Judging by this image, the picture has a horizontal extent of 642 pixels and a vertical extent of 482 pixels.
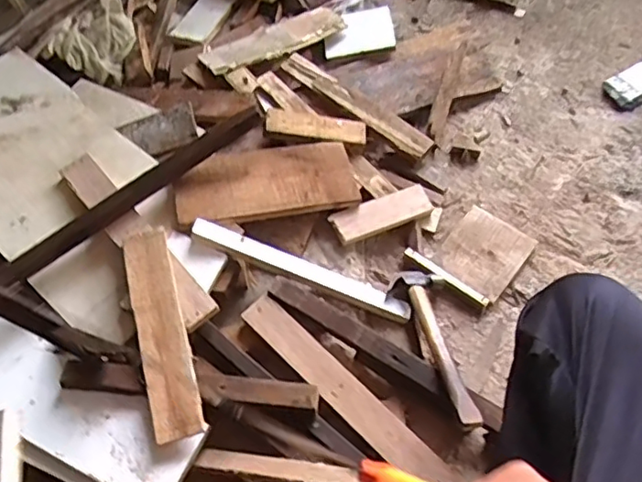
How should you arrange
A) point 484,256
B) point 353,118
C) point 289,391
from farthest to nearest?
point 353,118
point 484,256
point 289,391

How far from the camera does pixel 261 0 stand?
1.190 meters

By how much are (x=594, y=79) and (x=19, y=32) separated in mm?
1054

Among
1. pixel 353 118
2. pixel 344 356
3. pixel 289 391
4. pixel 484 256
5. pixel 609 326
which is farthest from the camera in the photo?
pixel 353 118

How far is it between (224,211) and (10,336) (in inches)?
13.73

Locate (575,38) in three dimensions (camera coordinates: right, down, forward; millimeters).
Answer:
(495, -394, 1176)

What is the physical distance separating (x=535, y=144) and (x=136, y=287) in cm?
72.6

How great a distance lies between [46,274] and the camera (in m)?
0.827

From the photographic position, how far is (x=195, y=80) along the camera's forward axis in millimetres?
1076

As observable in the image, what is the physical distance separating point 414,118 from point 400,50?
0.156 m

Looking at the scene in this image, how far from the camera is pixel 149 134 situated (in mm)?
941

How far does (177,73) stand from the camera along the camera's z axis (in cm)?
111.2

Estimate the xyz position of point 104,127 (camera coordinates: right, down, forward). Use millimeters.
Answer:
(-358, -187, 954)

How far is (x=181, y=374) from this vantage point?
28.81 inches

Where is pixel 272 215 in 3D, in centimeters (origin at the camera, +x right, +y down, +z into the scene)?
(-7.4, -3.8, 89.3)

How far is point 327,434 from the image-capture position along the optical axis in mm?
741

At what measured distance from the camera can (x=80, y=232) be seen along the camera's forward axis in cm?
84.9

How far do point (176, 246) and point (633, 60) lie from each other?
90.5cm

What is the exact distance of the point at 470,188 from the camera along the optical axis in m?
1.008

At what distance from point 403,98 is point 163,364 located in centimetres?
63.2

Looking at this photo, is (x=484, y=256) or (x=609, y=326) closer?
(x=609, y=326)

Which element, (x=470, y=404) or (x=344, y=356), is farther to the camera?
(x=344, y=356)
